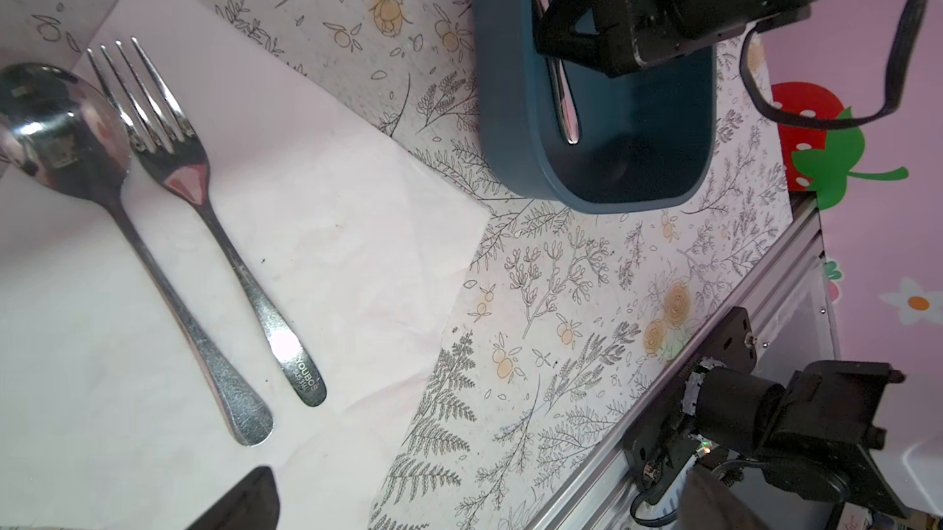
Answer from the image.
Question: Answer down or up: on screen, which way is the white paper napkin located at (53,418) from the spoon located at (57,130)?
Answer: down

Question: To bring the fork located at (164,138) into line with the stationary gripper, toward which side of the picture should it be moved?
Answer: right

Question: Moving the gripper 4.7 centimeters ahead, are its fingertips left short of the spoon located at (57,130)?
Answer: yes

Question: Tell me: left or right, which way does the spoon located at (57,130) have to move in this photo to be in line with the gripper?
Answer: right

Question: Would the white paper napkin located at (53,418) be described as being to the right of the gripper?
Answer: no

